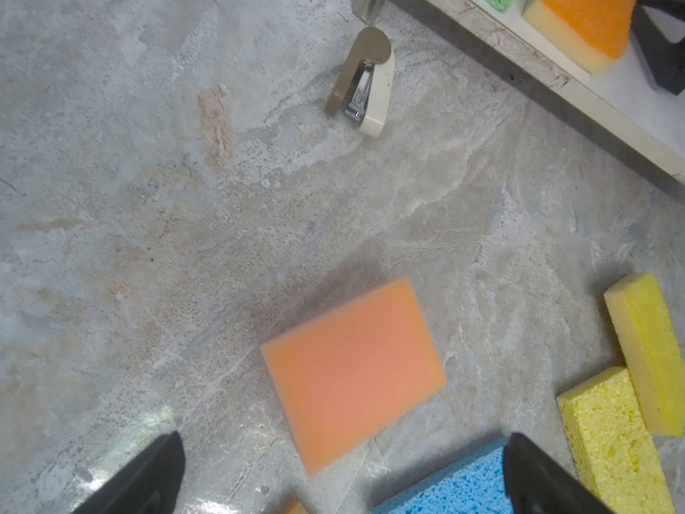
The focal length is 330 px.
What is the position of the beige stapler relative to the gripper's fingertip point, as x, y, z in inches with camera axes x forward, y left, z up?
(5.5, -0.7, 6.6)
